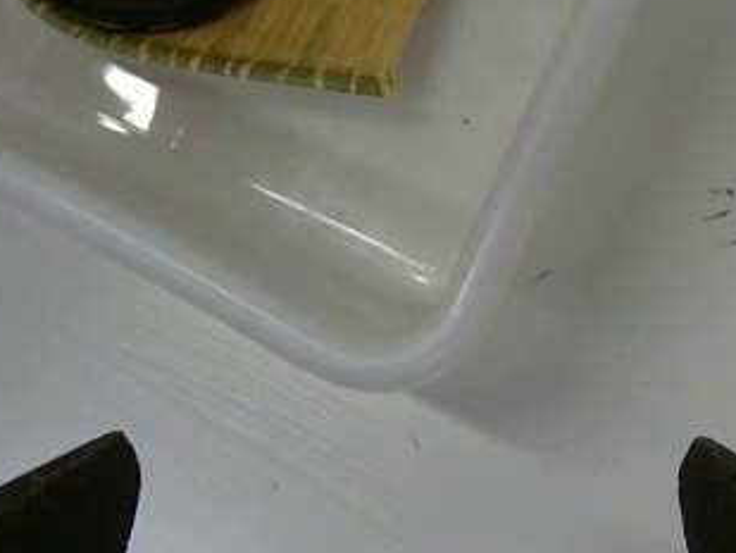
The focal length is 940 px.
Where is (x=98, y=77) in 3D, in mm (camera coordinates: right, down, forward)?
(-134, -99, 486)

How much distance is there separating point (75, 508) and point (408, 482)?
1.023 ft

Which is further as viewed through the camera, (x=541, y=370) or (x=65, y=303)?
(x=65, y=303)

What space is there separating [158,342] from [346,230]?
108mm

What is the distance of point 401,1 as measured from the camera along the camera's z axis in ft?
1.366

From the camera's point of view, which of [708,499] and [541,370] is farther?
[541,370]

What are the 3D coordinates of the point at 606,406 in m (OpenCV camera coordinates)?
(0.106, 0.058, 0.408)

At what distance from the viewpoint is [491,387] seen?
1.382ft

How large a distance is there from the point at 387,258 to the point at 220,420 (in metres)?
0.112

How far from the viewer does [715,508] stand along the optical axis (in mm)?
123

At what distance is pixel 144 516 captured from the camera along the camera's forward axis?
1.492 feet

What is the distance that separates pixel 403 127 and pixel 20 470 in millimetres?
255

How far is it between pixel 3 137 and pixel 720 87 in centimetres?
35.3

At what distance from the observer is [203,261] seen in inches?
12.86

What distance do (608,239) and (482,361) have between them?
0.079m

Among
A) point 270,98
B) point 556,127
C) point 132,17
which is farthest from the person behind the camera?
point 270,98

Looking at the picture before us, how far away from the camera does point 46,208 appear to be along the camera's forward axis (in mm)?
342

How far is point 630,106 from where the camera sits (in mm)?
422

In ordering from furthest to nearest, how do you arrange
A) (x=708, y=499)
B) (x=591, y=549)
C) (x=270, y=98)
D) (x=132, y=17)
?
(x=270, y=98) → (x=132, y=17) → (x=591, y=549) → (x=708, y=499)

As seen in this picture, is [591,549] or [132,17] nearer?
[591,549]

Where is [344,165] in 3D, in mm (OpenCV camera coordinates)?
(-10, -52, 447)

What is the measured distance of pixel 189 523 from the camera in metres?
0.449

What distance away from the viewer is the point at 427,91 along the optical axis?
0.440m
